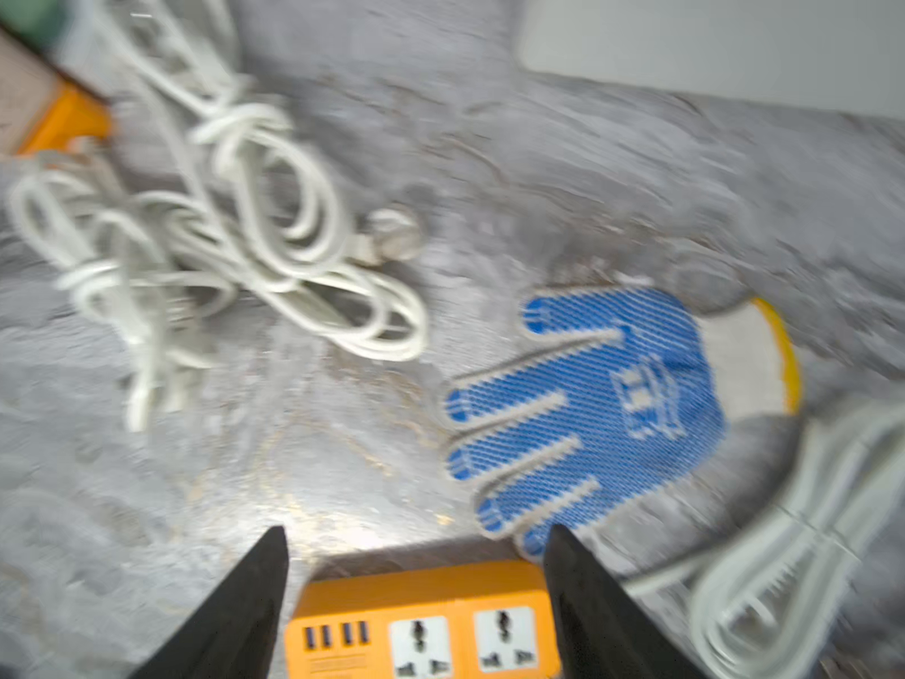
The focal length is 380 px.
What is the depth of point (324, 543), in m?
0.249
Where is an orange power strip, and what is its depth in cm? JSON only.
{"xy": [457, 621], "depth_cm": 22.1}
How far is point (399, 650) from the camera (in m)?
0.221
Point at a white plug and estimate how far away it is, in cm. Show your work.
Location: (507, 644)
Endpoints: (476, 643), (536, 636)
Size in the image = √((536 - 476)² + (643 - 636)²) = 60 px
True size ≈ 3.6 cm
Depth = focal length × true size / size in the image = 380 × 3.6 / 60 = 22.8 cm
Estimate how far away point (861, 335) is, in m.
0.251
